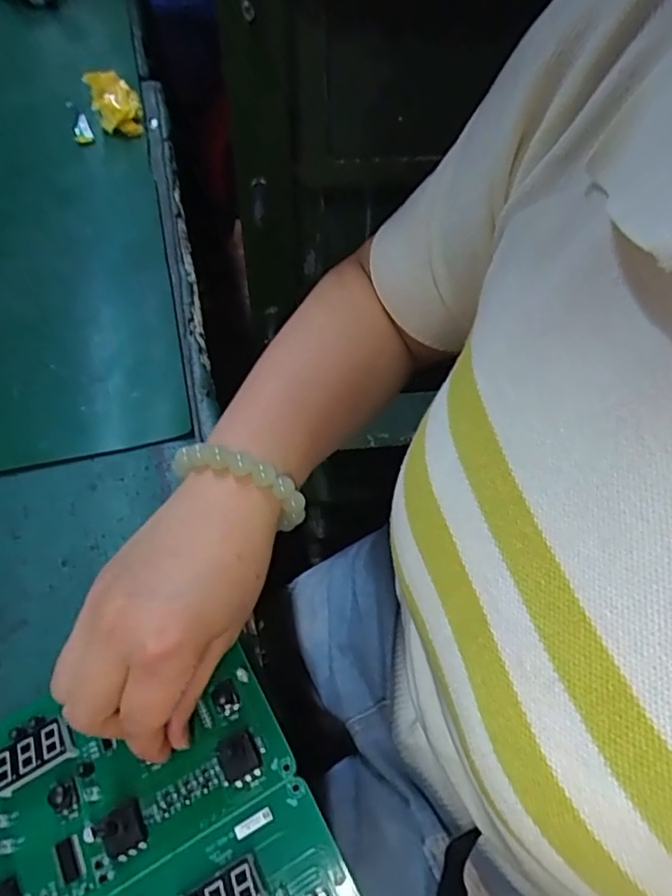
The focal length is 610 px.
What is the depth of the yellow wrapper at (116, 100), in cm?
67.9
